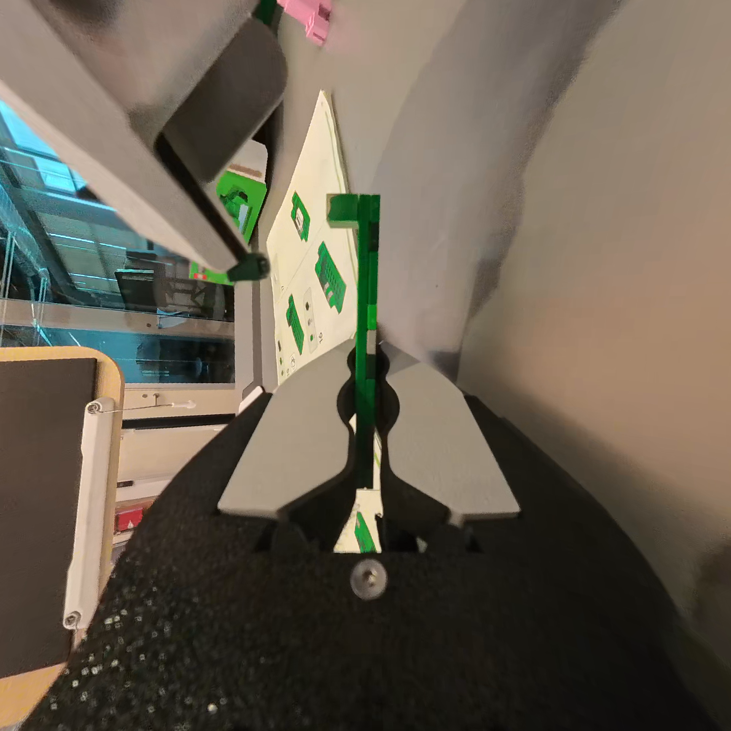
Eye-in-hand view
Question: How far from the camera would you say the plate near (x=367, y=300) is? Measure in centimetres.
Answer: 9.7

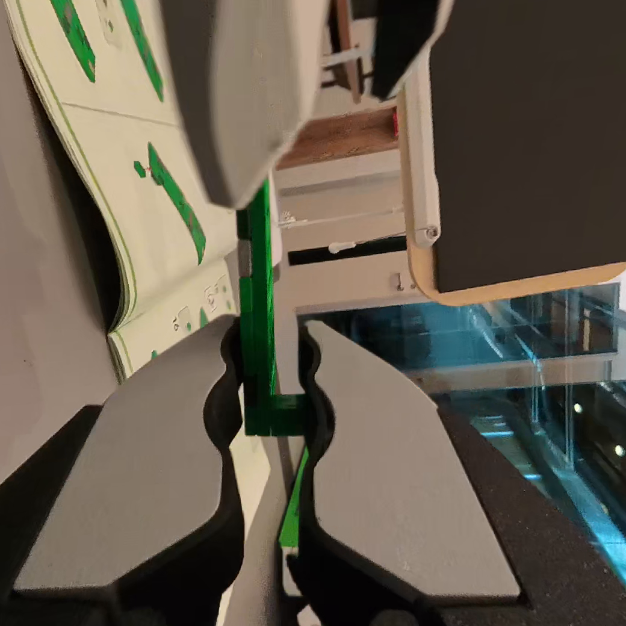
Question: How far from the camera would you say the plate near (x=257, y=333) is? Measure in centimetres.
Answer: 10.9

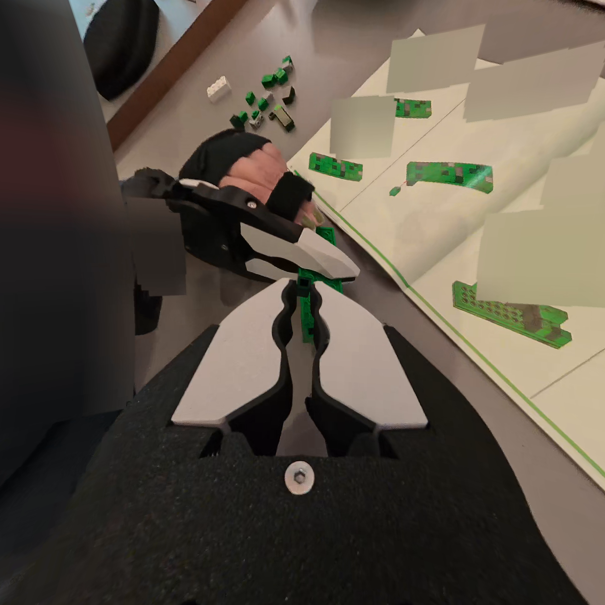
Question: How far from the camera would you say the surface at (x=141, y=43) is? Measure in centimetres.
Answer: 39.3

